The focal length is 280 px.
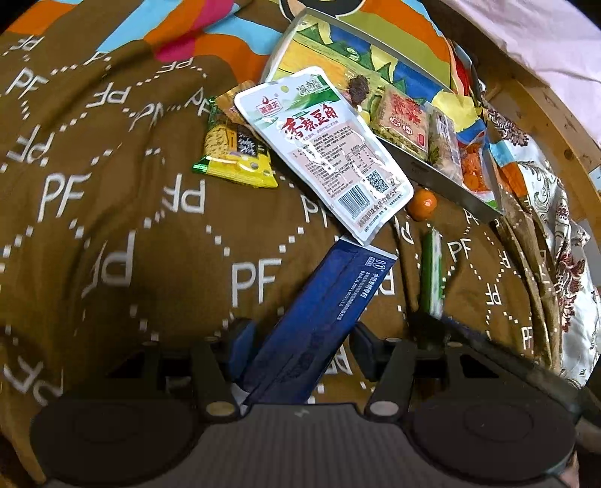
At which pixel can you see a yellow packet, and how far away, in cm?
(235, 154), 17.6 cm

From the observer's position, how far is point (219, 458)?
4.3cm

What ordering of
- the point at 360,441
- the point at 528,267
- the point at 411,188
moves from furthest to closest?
the point at 528,267
the point at 411,188
the point at 360,441

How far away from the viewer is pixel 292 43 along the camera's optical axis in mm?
292

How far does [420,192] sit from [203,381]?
265mm

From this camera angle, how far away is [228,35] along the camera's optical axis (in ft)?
0.796

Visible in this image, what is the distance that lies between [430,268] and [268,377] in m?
0.169

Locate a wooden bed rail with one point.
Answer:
(555, 131)

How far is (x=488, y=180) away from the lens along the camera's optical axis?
35.0 cm

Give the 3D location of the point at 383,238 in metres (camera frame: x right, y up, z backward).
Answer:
(0.067, 0.019, -0.225)

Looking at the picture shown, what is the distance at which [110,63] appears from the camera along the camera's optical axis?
0.440 ft

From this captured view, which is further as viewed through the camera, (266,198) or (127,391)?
(266,198)

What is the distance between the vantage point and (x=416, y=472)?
0.038 metres

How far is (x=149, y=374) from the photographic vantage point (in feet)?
0.225

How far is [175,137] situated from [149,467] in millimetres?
188

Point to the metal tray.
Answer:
(431, 174)

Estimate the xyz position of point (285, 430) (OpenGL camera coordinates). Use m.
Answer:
(-0.004, -0.037, -0.053)

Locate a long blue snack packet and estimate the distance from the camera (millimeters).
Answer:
(319, 311), 140 millimeters

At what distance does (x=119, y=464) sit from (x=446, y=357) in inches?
3.79

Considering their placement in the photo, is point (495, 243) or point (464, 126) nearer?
point (495, 243)

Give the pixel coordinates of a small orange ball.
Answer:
(421,204)

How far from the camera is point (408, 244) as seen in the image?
230mm
